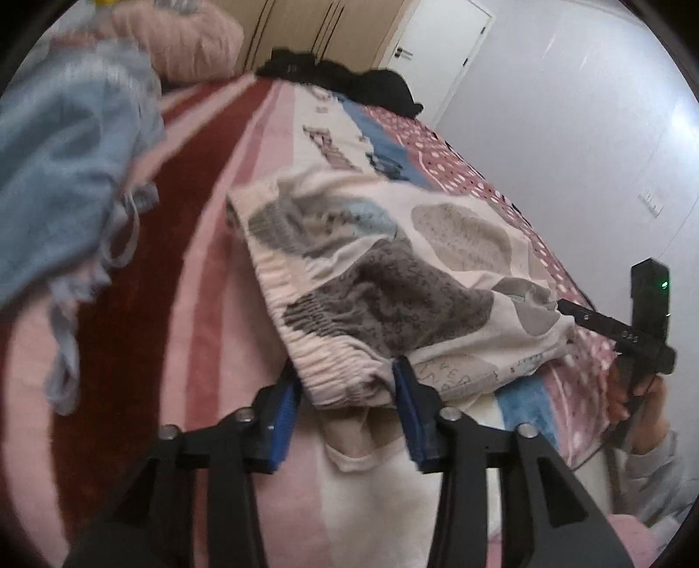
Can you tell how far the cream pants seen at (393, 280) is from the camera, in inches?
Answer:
Looking through the camera, the cream pants seen at (393, 280) is about 4.6 in away.
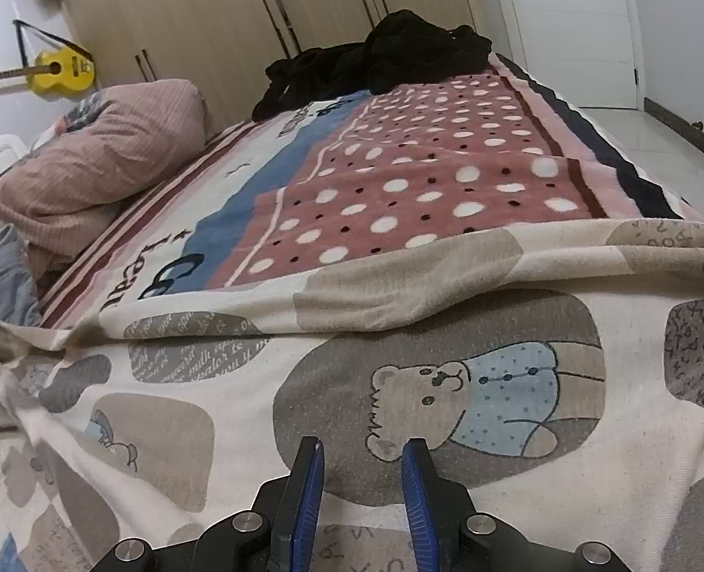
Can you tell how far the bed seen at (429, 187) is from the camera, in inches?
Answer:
Looking through the camera, the bed seen at (429, 187) is about 11.0 in away.
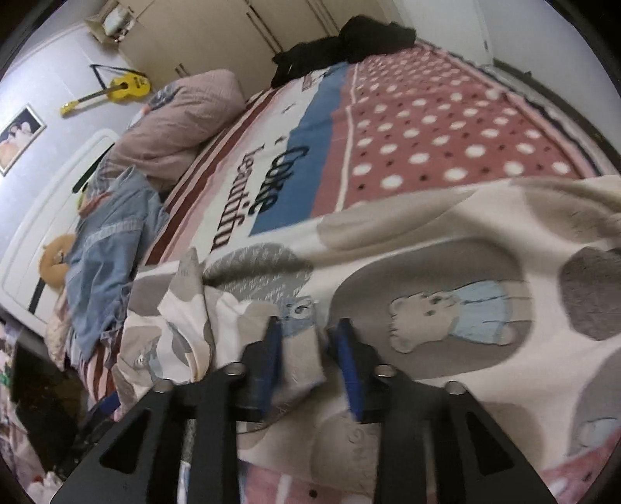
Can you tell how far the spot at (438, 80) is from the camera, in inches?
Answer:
Looking through the camera, the spot at (438, 80) is about 10.8 in away.
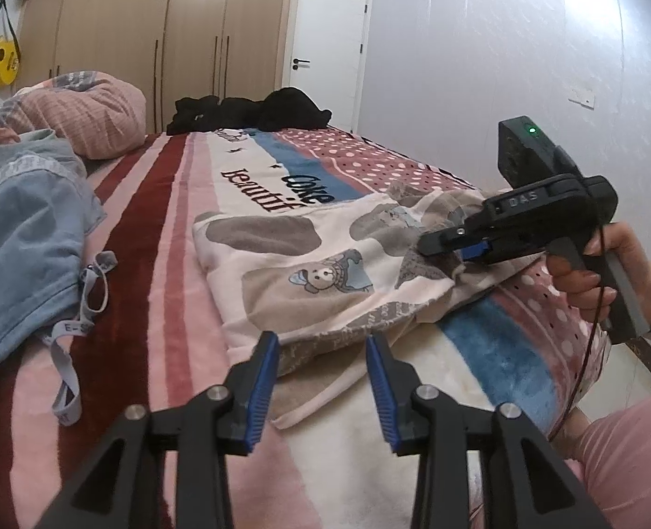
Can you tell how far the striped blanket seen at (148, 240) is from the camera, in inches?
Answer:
Looking through the camera, the striped blanket seen at (148, 240) is about 10.9 in away.
